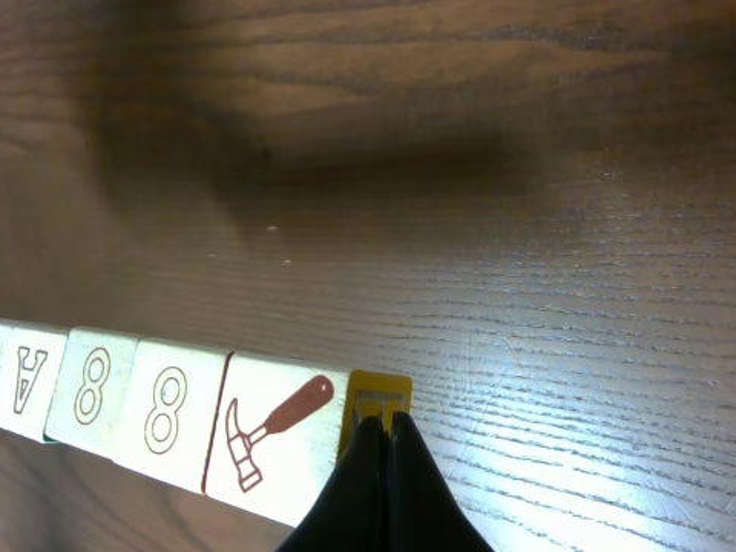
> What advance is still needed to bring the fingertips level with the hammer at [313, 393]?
12 mm
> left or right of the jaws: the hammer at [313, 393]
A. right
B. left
B.
